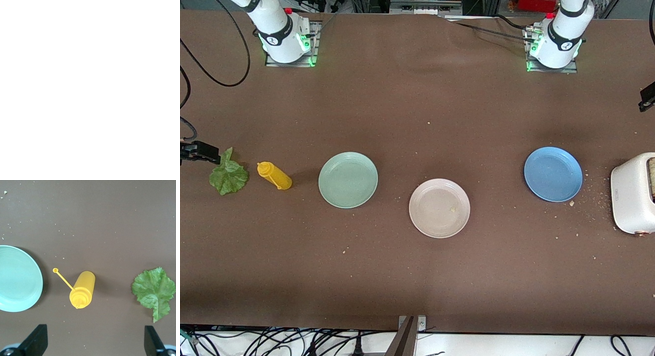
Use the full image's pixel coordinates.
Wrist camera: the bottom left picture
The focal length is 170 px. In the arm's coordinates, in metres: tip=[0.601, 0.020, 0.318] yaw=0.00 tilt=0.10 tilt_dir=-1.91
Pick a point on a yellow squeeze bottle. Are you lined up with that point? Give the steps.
Yellow squeeze bottle: pixel (83, 290)
Going straight down, the gripper lands at: (106, 267)
Gap right in the picture ≈ -0.046 m
Gap up in the picture ≈ -0.022 m
Picture right, in the arm's axes = (cos(yaw), sin(yaw)) = (cos(0.00), sin(0.00)) = (1.000, 0.000)
Picture up, in the arm's axes = (-sin(yaw), cos(yaw)) = (0.000, 1.000)
Move = gap right · picture right + gap up · picture up = -0.046 · (1.000, 0.000) + (-0.022) · (0.000, 1.000) = (-0.046, -0.022) m
New position = tip + move = (0.601, 0.020) + (-0.046, -0.022) = (0.555, -0.002) m
Length of the move = √((-0.046)² + (-0.022)²) = 0.051 m
Lined up (within 0.02 m)? 0.051 ≥ 0.02, so no
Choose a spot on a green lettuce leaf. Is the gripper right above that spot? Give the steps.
Green lettuce leaf: pixel (154, 290)
Going straight down, the gripper lands at: (106, 267)
Gap right in the picture ≈ 0.138 m
Gap up in the picture ≈ -0.067 m
Picture right, in the arm's axes = (cos(yaw), sin(yaw)) = (cos(0.00), sin(0.00)) = (1.000, 0.000)
Picture up, in the arm's axes = (-sin(yaw), cos(yaw)) = (0.000, 1.000)
Move = gap right · picture right + gap up · picture up = 0.138 · (1.000, 0.000) + (-0.067) · (0.000, 1.000) = (0.138, -0.067) m
New position = tip + move = (0.601, 0.020) + (0.138, -0.067) = (0.739, -0.047) m
Length of the move = √(0.138² + (-0.067)²) = 0.153 m
Lined up (within 0.02 m)? 0.153 ≥ 0.02, so no
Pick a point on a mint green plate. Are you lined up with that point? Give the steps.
Mint green plate: pixel (8, 277)
Going straight down, the gripper lands at: (106, 267)
Gap right in the picture ≈ -0.294 m
Gap up in the picture ≈ -0.031 m
Picture right, in the arm's axes = (cos(yaw), sin(yaw)) = (cos(0.00), sin(0.00)) = (1.000, 0.000)
Picture up, in the arm's axes = (-sin(yaw), cos(yaw)) = (0.000, 1.000)
Move = gap right · picture right + gap up · picture up = -0.294 · (1.000, 0.000) + (-0.031) · (0.000, 1.000) = (-0.294, -0.031) m
New position = tip + move = (0.601, 0.020) + (-0.294, -0.031) = (0.307, -0.011) m
Length of the move = √((-0.294)² + (-0.031)²) = 0.296 m
Lined up (within 0.02 m)? 0.296 ≥ 0.02, so no
